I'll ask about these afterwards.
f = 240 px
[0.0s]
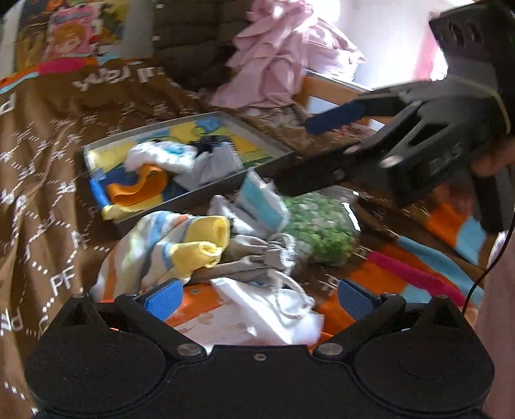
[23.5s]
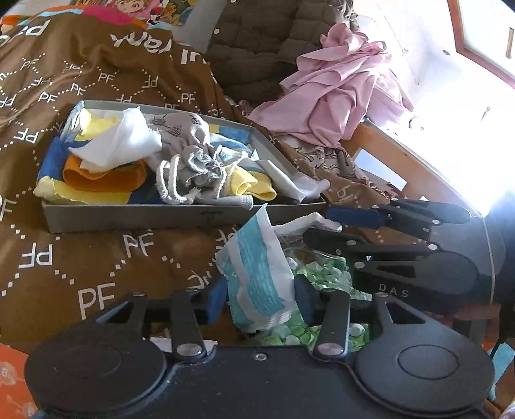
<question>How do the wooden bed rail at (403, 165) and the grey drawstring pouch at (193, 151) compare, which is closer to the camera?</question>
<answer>the grey drawstring pouch</answer>
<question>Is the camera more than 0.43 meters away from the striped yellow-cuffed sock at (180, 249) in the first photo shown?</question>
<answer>no</answer>
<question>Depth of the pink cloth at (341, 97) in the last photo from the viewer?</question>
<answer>approximately 0.471 meters</answer>
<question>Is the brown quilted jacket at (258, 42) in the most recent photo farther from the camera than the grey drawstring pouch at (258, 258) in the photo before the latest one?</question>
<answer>yes</answer>
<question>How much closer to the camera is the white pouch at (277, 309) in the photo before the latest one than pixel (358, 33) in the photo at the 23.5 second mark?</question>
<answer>0.286 meters</answer>
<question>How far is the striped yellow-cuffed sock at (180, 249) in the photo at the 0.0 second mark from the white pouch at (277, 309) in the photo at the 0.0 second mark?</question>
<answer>approximately 0.101 meters</answer>
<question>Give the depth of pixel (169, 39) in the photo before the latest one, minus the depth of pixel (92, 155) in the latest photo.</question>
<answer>0.446 meters</answer>
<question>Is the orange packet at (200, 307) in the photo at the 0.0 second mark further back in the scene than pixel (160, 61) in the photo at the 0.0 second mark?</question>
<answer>no</answer>
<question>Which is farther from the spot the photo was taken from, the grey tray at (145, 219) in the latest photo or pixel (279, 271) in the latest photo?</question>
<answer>the grey tray at (145, 219) in the latest photo</answer>
